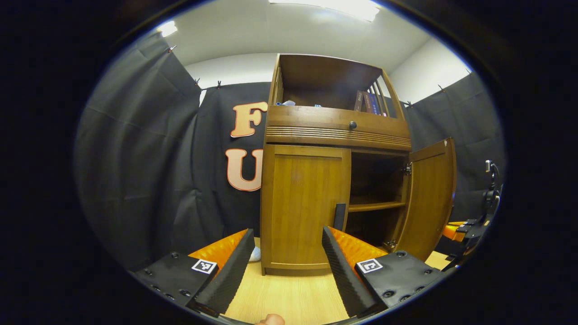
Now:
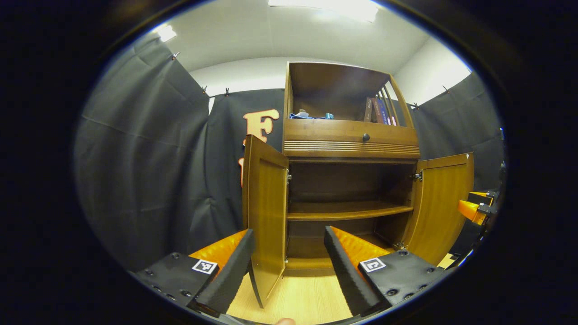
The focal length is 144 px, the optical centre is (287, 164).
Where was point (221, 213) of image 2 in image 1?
[207, 205]
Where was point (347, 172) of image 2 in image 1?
hidden
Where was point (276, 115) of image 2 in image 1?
[265, 107]
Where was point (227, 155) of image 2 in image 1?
[215, 146]
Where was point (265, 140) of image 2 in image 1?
[253, 131]
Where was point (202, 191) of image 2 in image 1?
[188, 182]
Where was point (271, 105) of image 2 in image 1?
[261, 98]
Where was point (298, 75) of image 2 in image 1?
[289, 67]
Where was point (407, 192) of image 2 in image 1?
[398, 187]
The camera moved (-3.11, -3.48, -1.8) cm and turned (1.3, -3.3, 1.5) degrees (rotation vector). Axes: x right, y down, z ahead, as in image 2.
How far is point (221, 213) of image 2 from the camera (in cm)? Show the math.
Match in image 1: (207, 205)
Lens distortion: too large to triangulate
Estimated depth ≈ 92.5 cm
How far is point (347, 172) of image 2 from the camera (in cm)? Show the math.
Match in image 1: hidden, so can't triangulate
Estimated depth ≈ 78.0 cm
